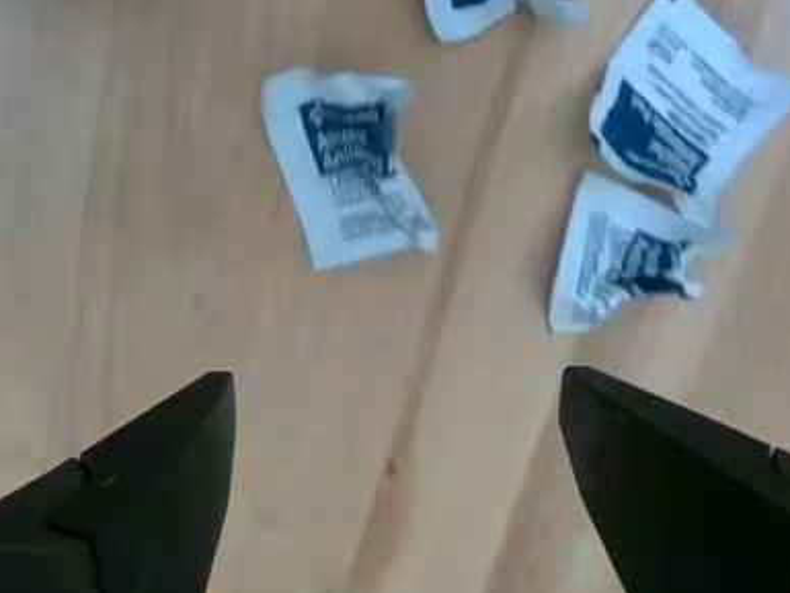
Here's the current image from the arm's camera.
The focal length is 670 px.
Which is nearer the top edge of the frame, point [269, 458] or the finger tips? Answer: the finger tips
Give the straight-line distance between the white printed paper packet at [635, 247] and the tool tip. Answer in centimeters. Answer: about 10.8 cm
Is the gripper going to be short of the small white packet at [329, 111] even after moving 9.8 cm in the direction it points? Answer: no
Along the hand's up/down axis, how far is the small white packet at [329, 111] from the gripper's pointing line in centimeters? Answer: up 3.8 cm
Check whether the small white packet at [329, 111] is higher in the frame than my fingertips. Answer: yes
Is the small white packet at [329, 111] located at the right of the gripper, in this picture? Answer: no
